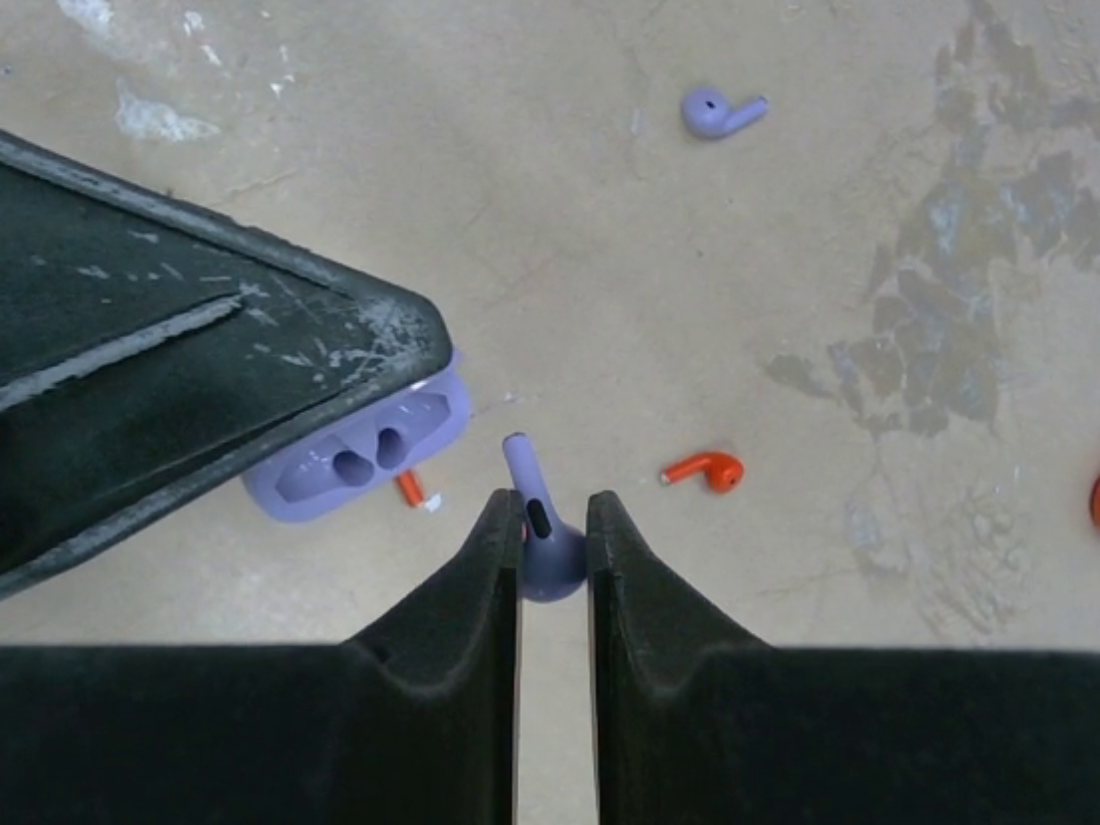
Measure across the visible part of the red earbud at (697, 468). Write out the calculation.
True span ≈ 2.9 cm
Endpoints: (670, 464), (743, 476)
Span in the image = √((743 − 670)² + (476 − 464)²) = 74 px
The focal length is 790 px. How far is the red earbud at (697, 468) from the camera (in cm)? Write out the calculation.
Depth = focal length × true span ÷ span in the image = 790 × 2.9 ÷ 74 = 31.0 cm
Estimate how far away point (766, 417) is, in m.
0.318
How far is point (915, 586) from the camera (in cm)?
35.3
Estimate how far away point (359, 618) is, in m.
0.293
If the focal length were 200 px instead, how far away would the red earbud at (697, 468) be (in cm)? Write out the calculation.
Depth = focal length × true span ÷ span in the image = 200 × 2.9 ÷ 74 = 7.8 cm
